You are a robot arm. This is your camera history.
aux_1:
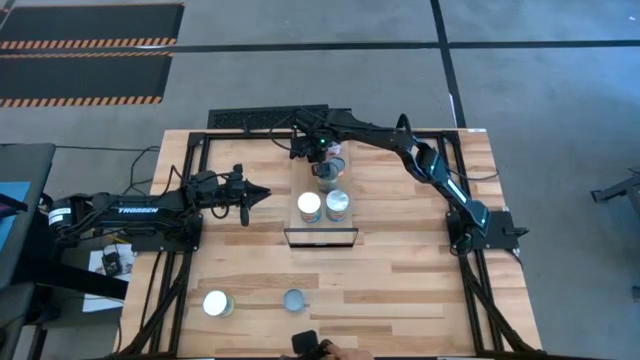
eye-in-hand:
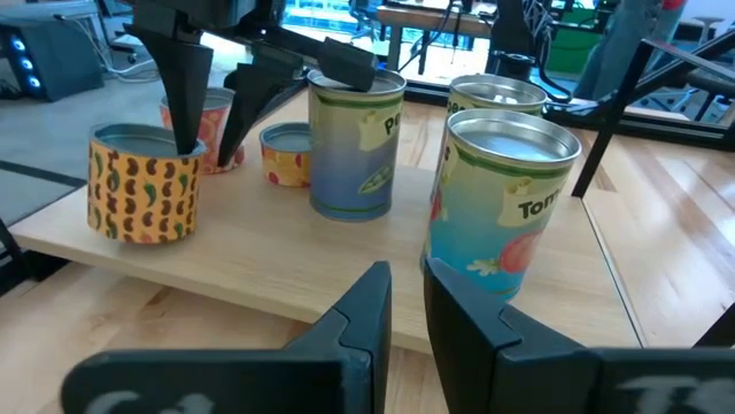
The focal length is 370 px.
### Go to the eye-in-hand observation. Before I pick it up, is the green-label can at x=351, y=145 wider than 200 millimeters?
No

